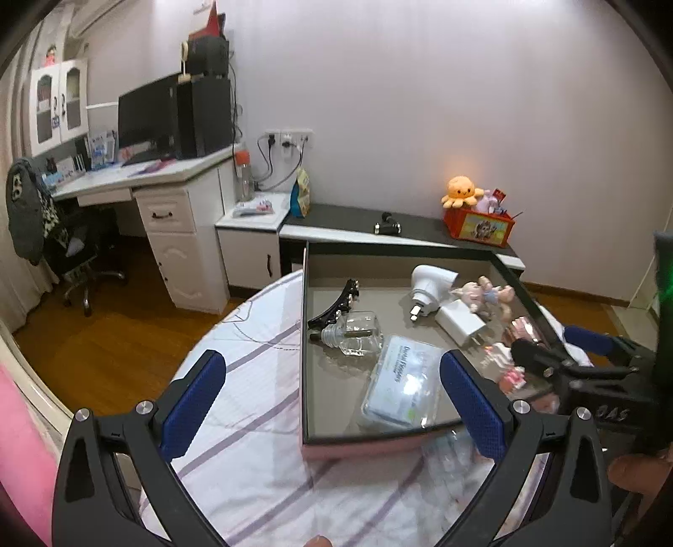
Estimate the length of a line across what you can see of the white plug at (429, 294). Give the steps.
True span ≈ 5.9 cm
Opposite edges: (424, 316), (436, 267)
Span in pixels = √((436 - 424)² + (316 - 267)²) = 50 px
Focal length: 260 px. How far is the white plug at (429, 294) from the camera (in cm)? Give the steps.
Distance = focal length · true span / span in pixels = 260 · 5.9 / 50 = 30.7 cm
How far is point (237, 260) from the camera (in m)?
1.177
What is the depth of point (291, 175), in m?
1.269
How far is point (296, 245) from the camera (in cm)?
110.8
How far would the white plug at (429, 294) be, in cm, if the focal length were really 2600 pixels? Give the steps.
Distance = focal length · true span / span in pixels = 2600 · 5.9 / 50 = 306.8 cm
